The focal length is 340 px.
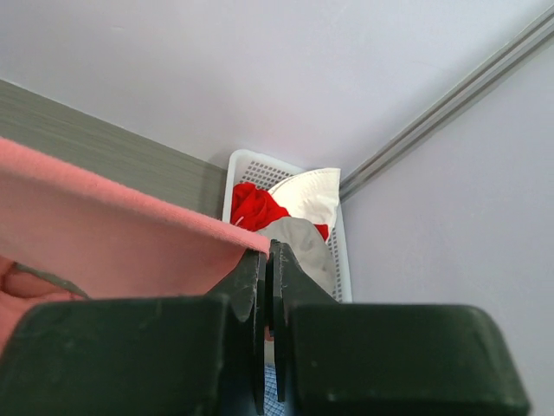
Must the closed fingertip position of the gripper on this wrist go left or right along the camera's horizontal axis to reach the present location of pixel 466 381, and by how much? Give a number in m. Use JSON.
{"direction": "right", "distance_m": 0.019}

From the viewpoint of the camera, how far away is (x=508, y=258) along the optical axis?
421 millimetres

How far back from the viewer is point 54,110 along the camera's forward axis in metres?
0.63

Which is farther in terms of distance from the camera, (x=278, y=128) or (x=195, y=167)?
(x=195, y=167)

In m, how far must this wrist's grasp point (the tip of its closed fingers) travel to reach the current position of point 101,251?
0.08

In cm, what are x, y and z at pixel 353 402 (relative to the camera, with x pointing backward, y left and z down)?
(-2.9, -0.6, 1.7)

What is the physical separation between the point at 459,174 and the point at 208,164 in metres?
0.50

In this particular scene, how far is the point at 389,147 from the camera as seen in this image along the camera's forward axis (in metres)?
0.66

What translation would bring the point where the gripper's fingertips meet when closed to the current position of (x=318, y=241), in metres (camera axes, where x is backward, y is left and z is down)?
(-0.477, -0.078, 0.044)

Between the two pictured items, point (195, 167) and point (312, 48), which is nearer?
point (312, 48)

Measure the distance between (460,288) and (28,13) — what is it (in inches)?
29.37

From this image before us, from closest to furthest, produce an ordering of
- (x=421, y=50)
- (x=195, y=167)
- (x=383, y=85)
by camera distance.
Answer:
1. (x=421, y=50)
2. (x=383, y=85)
3. (x=195, y=167)

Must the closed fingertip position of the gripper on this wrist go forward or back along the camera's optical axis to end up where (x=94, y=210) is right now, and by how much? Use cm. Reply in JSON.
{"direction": "back", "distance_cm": 2.0}

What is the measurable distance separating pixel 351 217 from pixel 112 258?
62.6cm

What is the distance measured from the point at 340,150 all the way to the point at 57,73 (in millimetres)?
539

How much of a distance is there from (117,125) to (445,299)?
66.6 cm

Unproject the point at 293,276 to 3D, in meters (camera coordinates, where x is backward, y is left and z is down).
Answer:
(-0.098, -0.004, 0.020)

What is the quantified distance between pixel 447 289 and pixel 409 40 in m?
0.37

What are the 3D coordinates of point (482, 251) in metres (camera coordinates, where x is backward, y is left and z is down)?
(-0.453, -0.275, 0.059)

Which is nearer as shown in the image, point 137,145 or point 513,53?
point 513,53

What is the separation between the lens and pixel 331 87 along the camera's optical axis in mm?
575

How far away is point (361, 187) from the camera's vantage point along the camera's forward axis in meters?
0.74

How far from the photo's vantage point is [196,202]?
69.3cm

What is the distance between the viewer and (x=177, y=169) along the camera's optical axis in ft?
2.32

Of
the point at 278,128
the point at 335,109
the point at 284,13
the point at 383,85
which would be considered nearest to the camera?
the point at 284,13

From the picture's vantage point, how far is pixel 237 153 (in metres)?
0.67

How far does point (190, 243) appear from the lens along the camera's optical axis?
138 millimetres
